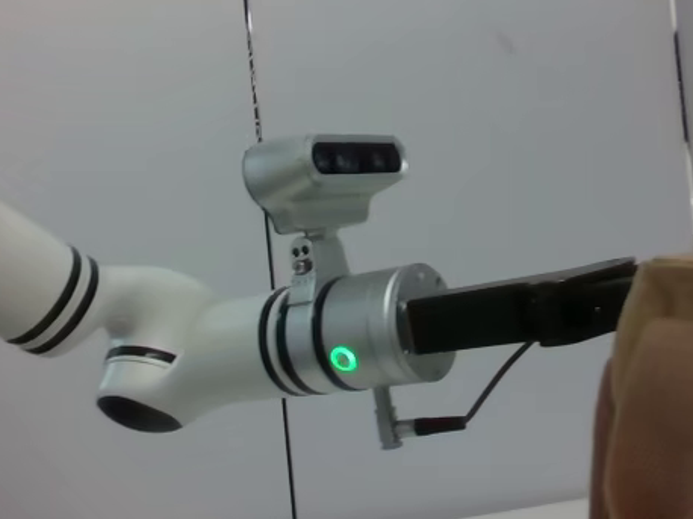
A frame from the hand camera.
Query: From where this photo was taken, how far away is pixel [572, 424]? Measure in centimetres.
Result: 85.7 centimetres
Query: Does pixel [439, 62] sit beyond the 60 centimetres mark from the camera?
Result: Yes
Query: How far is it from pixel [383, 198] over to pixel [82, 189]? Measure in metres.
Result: 0.263 metres
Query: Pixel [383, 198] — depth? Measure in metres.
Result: 0.830 metres
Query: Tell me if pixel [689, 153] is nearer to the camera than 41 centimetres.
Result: No
